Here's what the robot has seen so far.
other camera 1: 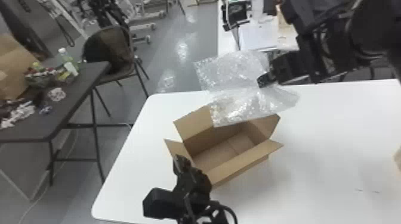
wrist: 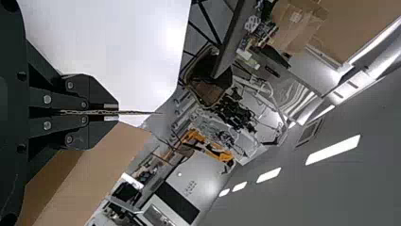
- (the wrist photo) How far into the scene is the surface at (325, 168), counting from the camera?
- 11.3 ft
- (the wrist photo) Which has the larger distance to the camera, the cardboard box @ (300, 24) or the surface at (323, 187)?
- the surface at (323, 187)
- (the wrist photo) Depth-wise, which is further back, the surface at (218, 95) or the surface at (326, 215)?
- the surface at (326, 215)
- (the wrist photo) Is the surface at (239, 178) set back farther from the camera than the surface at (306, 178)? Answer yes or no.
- yes
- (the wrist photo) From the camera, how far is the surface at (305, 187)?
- 11.9 ft
